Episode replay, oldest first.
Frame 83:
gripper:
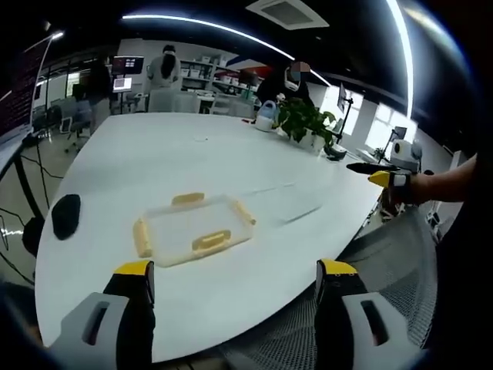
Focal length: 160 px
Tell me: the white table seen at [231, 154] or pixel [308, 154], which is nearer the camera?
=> The white table seen at [231, 154].
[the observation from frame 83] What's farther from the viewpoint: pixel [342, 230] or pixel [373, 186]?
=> Pixel [373, 186].
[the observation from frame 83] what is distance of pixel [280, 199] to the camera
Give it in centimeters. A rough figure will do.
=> 39 centimetres.
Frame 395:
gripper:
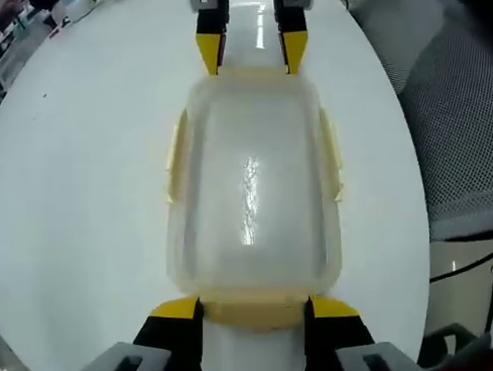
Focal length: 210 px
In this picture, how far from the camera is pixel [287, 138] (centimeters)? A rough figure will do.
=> 16 centimetres.
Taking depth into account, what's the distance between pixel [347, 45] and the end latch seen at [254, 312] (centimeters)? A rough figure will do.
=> 33 centimetres.
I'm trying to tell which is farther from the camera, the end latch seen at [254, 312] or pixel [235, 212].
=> Pixel [235, 212].
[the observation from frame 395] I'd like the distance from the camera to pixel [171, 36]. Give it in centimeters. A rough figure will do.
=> 25 centimetres.
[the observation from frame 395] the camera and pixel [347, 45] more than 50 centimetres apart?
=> No.
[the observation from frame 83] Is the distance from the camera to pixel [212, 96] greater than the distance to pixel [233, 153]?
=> Yes.
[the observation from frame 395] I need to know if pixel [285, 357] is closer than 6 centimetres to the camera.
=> No.
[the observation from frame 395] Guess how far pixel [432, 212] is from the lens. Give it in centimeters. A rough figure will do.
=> 16 centimetres.
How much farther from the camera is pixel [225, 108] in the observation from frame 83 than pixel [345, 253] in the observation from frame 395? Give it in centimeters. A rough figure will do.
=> 263 centimetres.
